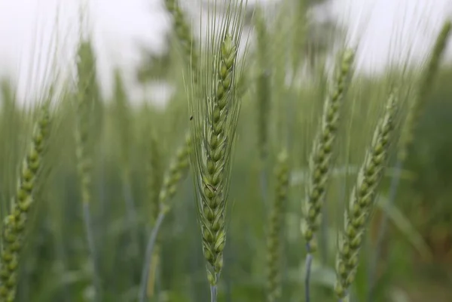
Of the point at column 392, row 92 and the point at column 204, row 117, which one is farther from the camera?
Answer:
point at column 392, row 92
Distance of the husk on wheat head at column 364, row 198 from the lens, in inches?
Answer:
12.8
Is the point at column 188, row 43 nearer to the camera than the point at column 358, row 222, or the other way round?
Answer:
point at column 358, row 222
how far the point at column 392, row 92 from the husk on wheat head at column 364, row 198
Answer in inches.
Answer:
2.3
